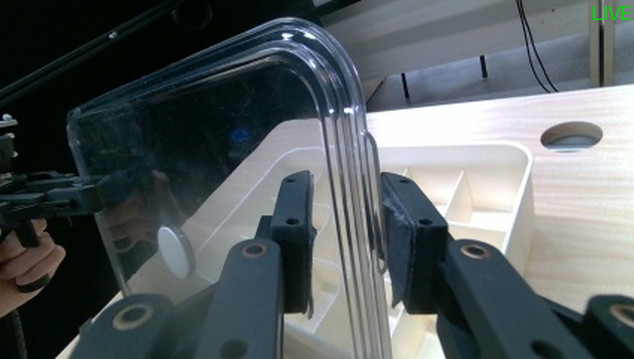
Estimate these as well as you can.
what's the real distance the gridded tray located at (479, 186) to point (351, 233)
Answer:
About 24.5 centimetres
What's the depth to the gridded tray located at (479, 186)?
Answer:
About 29.6 centimetres
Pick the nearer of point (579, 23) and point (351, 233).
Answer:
Point (351, 233)
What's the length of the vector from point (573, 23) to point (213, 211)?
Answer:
About 148.7 centimetres
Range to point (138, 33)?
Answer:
About 126.5 centimetres
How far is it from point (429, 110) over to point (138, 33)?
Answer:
About 125.4 centimetres
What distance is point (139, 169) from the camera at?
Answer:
About 23.5 centimetres
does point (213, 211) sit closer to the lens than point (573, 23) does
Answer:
Yes
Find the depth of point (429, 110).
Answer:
About 49.0 centimetres
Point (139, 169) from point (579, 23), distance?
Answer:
About 150.5 centimetres
